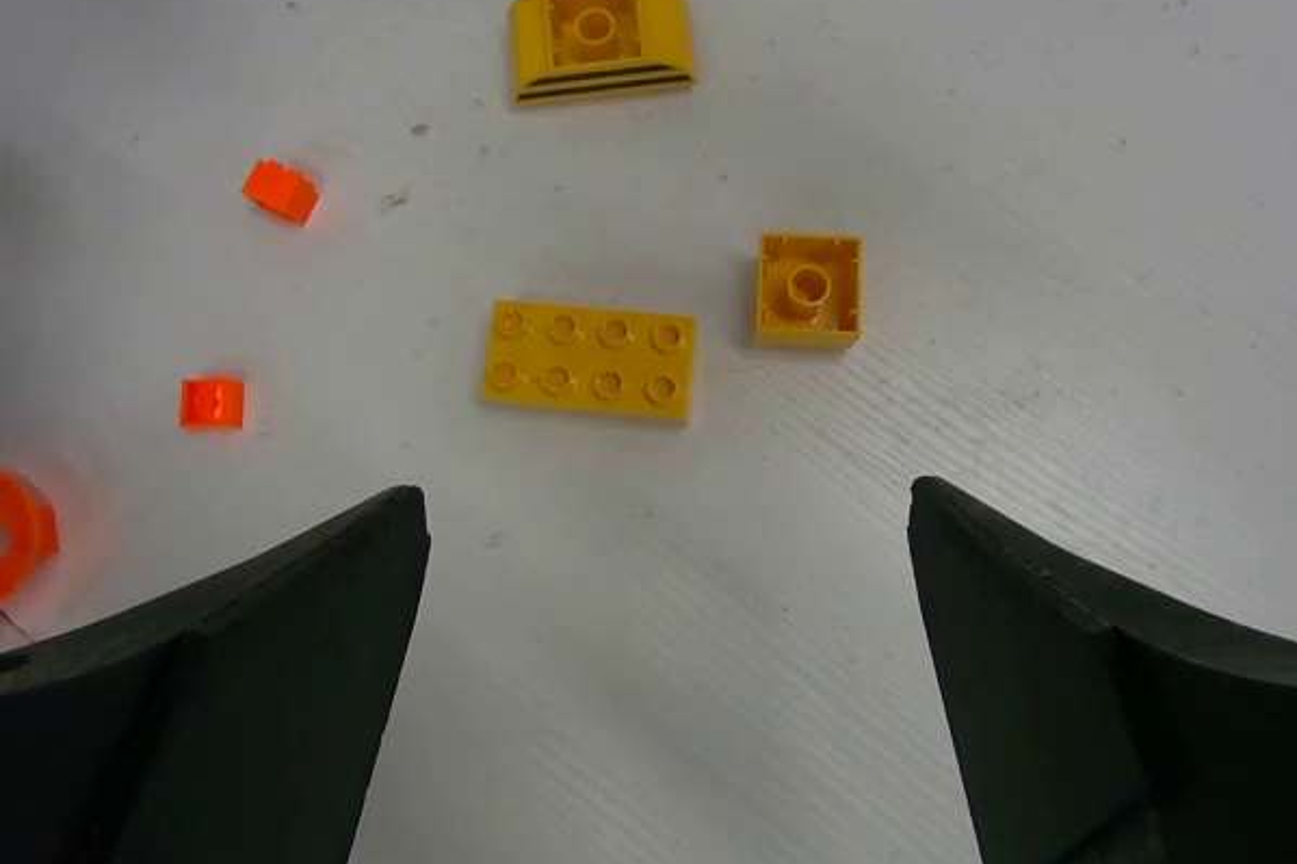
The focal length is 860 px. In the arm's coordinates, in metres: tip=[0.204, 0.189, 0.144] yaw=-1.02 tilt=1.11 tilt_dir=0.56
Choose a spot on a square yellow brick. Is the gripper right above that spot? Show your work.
Square yellow brick: pixel (808, 286)
Where the gripper would land: (691, 542)
Gap right in the picture ≈ 0.038 m
Gap up in the picture ≈ 0.079 m
Picture right, in the arm's axes = (cos(yaw), sin(yaw)) = (cos(-1.02), sin(-1.02)) = (0.523, -0.852)
Picture up, in the arm's axes = (-sin(yaw), cos(yaw)) = (0.852, 0.523)
Move = gap right × picture right + gap up × picture up = 0.038 × (0.523, -0.852) + 0.079 × (0.852, 0.523) = (0.087, 0.009) m
Goal = tip + move = (0.204, 0.189) + (0.087, 0.009) = (0.291, 0.198) m
Length of the move = √(0.087² + 0.009²) = 0.087 m
Lined up (within 0.02 m)? 0.087 ≥ 0.02, so no
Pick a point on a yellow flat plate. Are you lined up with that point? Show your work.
Yellow flat plate: pixel (590, 358)
Where the gripper would land: (691, 542)
Gap right in the picture ≈ -0.029 m
Gap up in the picture ≈ 0.056 m
Picture right, in the arm's axes = (cos(yaw), sin(yaw)) = (cos(-1.02), sin(-1.02)) = (0.523, -0.852)
Picture up, in the arm's axes = (-sin(yaw), cos(yaw)) = (0.852, 0.523)
Move = gap right × picture right + gap up × picture up = -0.029 × (0.523, -0.852) + 0.056 × (0.852, 0.523) = (0.033, 0.054) m
Goal = tip + move = (0.204, 0.189) + (0.033, 0.054) = (0.237, 0.243) m
Length of the move = √(0.033² + 0.054²) = 0.063 m
Lined up (within 0.02 m)? 0.063 ≥ 0.02, so no
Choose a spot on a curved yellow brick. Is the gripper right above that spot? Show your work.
Curved yellow brick: pixel (605, 40)
Where the gripper would land: (691, 542)
Gap right in the picture ≈ -0.026 m
Gap up in the picture ≈ 0.160 m
Picture right, in the arm's axes = (cos(yaw), sin(yaw)) = (cos(-1.02), sin(-1.02)) = (0.523, -0.852)
Picture up, in the arm's axes = (-sin(yaw), cos(yaw)) = (0.852, 0.523)
Move = gap right × picture right + gap up × picture up = -0.026 × (0.523, -0.852) + 0.160 × (0.852, 0.523) = (0.123, 0.106) m
Goal = tip + move = (0.204, 0.189) + (0.123, 0.106) = (0.327, 0.295) m
Length of the move = √(0.123² + 0.106²) = 0.162 m
Lined up (within 0.02 m)? 0.162 ≥ 0.02, so no
